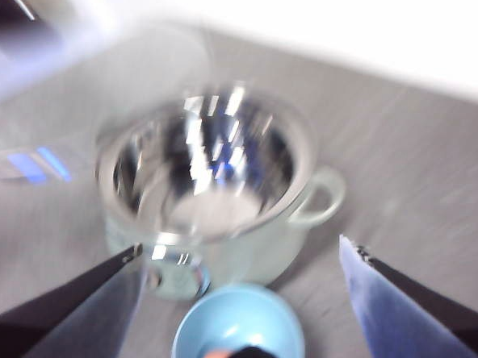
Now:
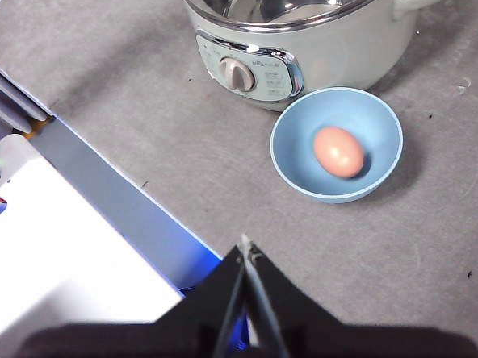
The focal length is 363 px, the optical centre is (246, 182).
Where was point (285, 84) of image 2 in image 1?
[191, 285]
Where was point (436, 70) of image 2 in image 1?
[328, 264]
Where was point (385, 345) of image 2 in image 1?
on the gripper
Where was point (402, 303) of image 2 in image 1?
out of view
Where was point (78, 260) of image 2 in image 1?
out of view
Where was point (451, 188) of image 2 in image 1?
out of view
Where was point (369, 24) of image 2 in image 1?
[266, 239]
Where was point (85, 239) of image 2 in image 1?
out of view
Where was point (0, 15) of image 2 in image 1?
out of view
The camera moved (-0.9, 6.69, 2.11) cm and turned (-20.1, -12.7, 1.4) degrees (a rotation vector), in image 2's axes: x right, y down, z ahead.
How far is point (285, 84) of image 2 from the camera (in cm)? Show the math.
In image 1: (191, 285)
Lens distortion: small
Without the rotation = (191, 285) rotated by (20.1, 12.7, -1.4) degrees = (274, 154)
Parallax in y = 154 − 84 = 70 px
Pixels from centre = 154 − 182 = -28 px
Depth = (focal length × move down − pixels from centre × move ahead) / parallax = (363 × 6.69 − (-28) × 2.11) / 70 = (2428.47 − (-59.08)) / 70 = 2487.55 / 70 = 35.5 cm
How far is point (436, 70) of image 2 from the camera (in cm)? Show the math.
In image 1: (328, 264)
Lens distortion: small
Without the rotation = (328, 264) rotated by (20.1, 12.7, -1.4) degrees = (418, 133)
Parallax in y = 133 − 70 = 63 px
Pixels from centre = 133 − 182 = -49 px
Depth = (focal length × move down − pixels from centre × move ahead) / parallax = (363 × 6.69 − (-49) × 2.11) / 63 = (2428.47 − (-103.39)) / 63 = 2531.86 / 63 = 40.2 cm
